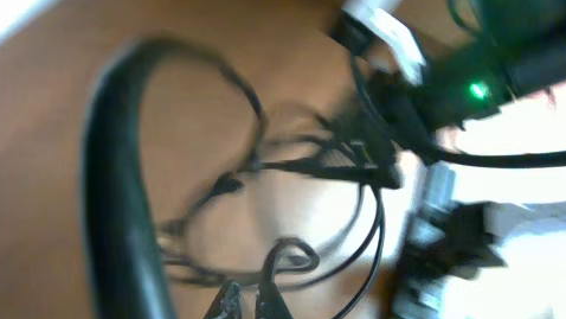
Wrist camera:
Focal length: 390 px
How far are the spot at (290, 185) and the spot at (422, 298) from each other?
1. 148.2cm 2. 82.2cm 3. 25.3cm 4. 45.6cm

3.

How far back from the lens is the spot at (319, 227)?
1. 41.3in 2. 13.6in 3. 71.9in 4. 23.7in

4.

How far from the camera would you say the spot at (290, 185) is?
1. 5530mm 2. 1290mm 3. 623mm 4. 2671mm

3.

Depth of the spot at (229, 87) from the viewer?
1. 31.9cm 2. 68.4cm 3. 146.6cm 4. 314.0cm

2.

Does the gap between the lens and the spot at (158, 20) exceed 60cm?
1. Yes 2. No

1.

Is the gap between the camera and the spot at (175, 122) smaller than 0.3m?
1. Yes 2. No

2.

